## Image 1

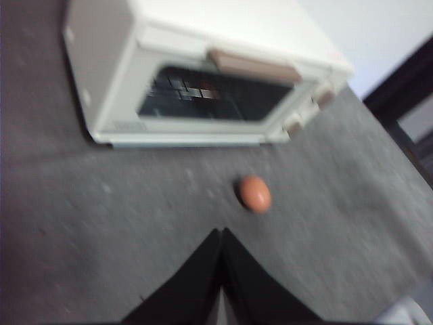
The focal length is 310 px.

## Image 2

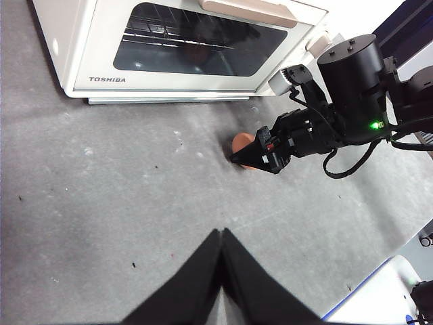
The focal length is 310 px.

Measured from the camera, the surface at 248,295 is 2.9 inches away.
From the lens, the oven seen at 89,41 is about 11.3 inches away.
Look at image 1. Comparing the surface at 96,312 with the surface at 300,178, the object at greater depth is the surface at 300,178.
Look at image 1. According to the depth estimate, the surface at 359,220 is 24.3 inches from the camera.
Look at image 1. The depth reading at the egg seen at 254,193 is 18.4 inches.
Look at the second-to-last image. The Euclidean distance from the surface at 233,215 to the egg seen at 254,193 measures 1.8 inches.
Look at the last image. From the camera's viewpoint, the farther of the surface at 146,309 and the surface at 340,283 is the surface at 340,283.
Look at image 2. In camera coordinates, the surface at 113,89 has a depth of 14.4 inches.
